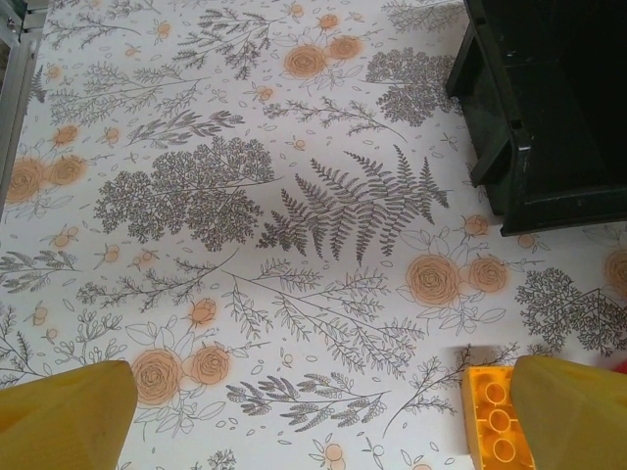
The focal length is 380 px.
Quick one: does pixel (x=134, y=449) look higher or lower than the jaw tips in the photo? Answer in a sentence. Pixel (x=134, y=449) is lower in the photo.
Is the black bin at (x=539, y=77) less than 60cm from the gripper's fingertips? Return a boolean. true
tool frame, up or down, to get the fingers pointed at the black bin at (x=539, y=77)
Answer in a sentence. Go up.
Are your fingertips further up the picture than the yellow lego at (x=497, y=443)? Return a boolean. True.
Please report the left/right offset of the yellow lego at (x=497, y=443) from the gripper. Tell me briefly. About 10.8cm to the right.
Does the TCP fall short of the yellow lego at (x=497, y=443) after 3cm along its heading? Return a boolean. true
